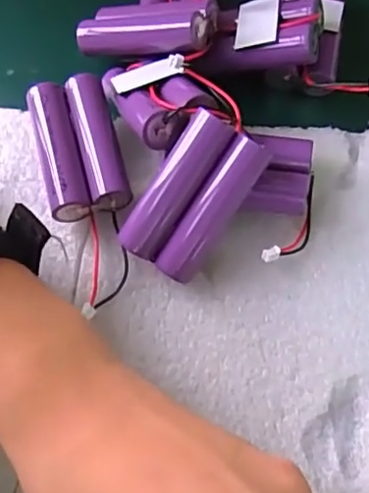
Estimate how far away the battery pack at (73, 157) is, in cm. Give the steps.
Edge pixels: (47, 81), (81, 219)
Real span ~ 6.6 cm
Apparent span = sqrt((81 - 47)**2 + (219 - 81)**2) = 142 px
Focal length ~ 600 px
Distance from the camera = focal length * real span / apparent span = 600 * 6.6 / 142 = 27.9 cm
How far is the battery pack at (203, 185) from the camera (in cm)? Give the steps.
Edge pixels: (232, 126), (144, 259)
Real span ~ 6.8 cm
Apparent span = sqrt((232 - 144)**2 + (259 - 126)**2) = 159 px
Distance from the camera = focal length * real span / apparent span = 600 * 6.8 / 159 = 25.7 cm
